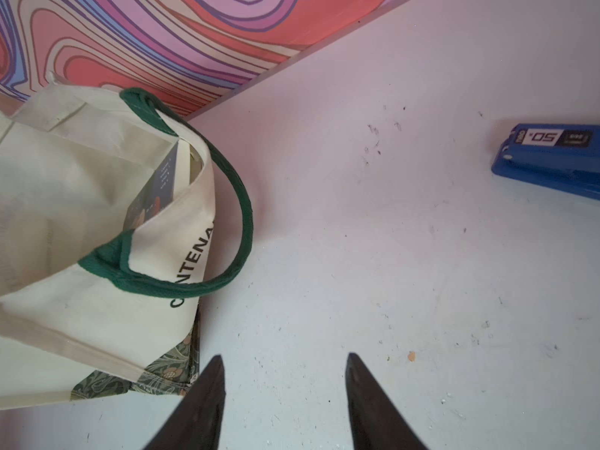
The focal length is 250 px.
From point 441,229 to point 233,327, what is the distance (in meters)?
0.253

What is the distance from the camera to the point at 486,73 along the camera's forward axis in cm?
27.7

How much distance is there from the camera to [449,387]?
0.710 feet

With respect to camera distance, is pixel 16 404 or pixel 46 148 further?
pixel 46 148

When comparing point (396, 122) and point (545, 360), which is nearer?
point (545, 360)

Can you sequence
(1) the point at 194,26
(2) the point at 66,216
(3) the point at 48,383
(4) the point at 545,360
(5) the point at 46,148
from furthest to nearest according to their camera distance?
(1) the point at 194,26 → (2) the point at 66,216 → (5) the point at 46,148 → (3) the point at 48,383 → (4) the point at 545,360

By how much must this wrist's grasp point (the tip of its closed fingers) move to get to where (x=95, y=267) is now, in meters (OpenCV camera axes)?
(-0.121, -0.026, 0.053)

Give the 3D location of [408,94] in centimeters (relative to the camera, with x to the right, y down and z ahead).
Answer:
(12.7, -14.4, 30.5)

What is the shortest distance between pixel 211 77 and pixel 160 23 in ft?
0.317

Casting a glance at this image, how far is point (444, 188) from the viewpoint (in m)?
0.260

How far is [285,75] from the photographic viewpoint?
15.56 inches

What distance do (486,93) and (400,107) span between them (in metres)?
0.082

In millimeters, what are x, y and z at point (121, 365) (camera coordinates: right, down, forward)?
(-167, 122, 226)

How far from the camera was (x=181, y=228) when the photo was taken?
0.191 metres

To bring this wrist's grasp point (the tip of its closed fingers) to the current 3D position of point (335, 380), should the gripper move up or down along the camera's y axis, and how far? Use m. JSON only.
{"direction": "down", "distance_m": 0.091}

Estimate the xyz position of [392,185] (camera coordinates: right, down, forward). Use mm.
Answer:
(100, -40, 281)

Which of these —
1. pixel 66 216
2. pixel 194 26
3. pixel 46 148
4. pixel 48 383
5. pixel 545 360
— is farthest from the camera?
pixel 194 26

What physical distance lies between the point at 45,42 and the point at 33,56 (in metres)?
0.036

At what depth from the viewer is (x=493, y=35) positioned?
0.939ft

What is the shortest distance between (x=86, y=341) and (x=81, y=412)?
29.6cm

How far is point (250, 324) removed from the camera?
29.9 cm

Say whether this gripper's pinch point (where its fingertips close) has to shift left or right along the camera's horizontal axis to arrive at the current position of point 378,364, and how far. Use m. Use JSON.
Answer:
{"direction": "right", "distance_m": 0.077}

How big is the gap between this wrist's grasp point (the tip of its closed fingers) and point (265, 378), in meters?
0.213

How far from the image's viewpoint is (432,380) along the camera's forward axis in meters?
0.222

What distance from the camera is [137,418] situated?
0.325 m

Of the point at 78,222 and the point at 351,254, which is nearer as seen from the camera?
the point at 351,254

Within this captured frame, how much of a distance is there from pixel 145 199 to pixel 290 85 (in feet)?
0.854
